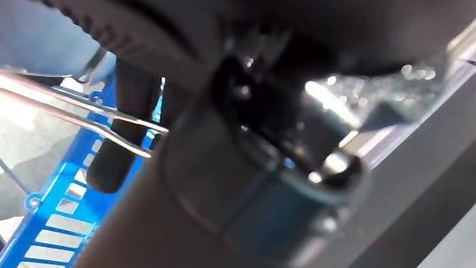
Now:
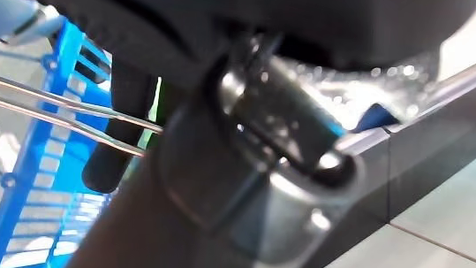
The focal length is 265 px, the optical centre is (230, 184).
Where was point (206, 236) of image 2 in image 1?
on the gripper
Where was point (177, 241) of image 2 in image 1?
on the gripper
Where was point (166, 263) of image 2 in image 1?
on the gripper
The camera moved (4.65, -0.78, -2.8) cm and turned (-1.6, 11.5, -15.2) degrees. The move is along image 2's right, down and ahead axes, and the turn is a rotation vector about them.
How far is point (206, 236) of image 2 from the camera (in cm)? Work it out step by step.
In image 1: it moves with the camera, so can't triangulate
Depth ≈ 4.5 cm
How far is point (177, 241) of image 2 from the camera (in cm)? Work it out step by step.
In image 1: it moves with the camera, so can't triangulate
Depth ≈ 4.6 cm
